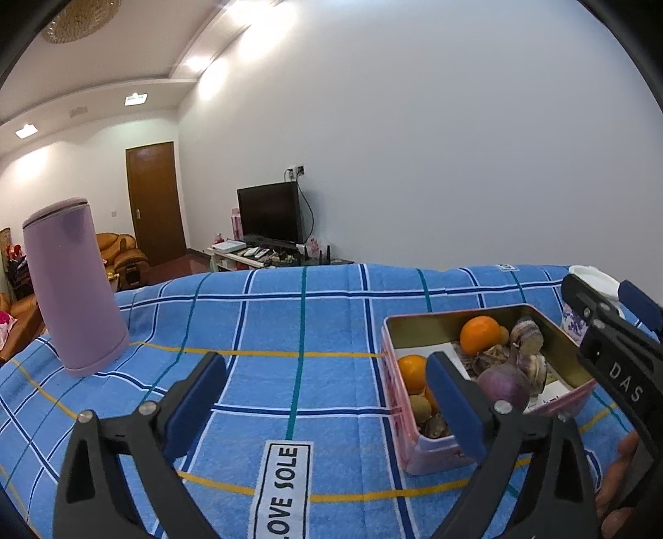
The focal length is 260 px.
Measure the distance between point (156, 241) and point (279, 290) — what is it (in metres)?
4.345

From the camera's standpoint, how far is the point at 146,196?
10.752ft

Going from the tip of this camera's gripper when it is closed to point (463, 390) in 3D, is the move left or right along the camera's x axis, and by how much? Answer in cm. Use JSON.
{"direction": "right", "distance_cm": 5.1}

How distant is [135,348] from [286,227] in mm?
1594

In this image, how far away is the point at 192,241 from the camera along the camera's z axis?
3827mm

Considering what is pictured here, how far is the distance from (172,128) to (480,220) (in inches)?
184.86

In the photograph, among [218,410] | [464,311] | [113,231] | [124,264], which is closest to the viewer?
[218,410]

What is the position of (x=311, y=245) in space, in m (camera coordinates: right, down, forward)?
(-0.085, -0.258, 1.682)

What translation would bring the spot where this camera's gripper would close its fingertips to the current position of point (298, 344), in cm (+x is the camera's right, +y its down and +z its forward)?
(-2.9, 3.4, 15.0)

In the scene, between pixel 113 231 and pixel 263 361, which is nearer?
pixel 263 361

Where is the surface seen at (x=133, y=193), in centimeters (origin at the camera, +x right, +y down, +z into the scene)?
(-311.4, -147.5, 307.9)

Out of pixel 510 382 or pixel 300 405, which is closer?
pixel 510 382

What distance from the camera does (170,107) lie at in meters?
3.032

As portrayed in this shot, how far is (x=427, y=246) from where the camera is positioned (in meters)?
1.280

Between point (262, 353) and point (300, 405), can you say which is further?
point (262, 353)

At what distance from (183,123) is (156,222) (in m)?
1.726

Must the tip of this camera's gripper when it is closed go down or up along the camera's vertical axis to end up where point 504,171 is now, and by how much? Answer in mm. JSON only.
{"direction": "up", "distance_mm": 548}

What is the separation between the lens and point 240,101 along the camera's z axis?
6.370 feet

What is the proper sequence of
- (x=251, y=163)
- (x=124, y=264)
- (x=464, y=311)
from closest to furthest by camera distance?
(x=464, y=311)
(x=251, y=163)
(x=124, y=264)

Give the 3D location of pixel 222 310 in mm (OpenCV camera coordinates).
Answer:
(-134, 35, 314)

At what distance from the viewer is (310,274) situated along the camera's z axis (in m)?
0.340

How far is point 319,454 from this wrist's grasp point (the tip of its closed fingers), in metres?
0.096

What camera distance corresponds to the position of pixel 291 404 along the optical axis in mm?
209

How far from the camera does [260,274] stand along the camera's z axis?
1.158 ft

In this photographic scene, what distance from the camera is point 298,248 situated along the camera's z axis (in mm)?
1671

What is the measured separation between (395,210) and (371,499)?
1390 mm

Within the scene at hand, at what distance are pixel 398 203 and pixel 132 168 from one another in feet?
13.630
